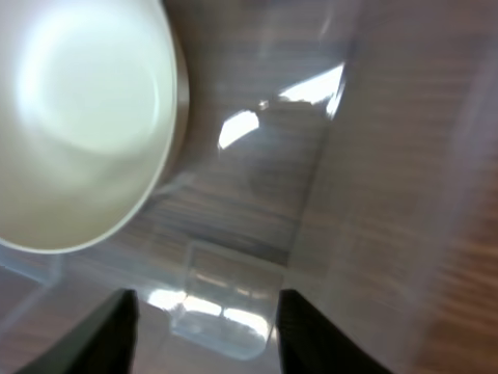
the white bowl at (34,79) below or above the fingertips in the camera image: above
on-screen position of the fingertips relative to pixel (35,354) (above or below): above
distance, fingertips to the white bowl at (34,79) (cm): 21.7
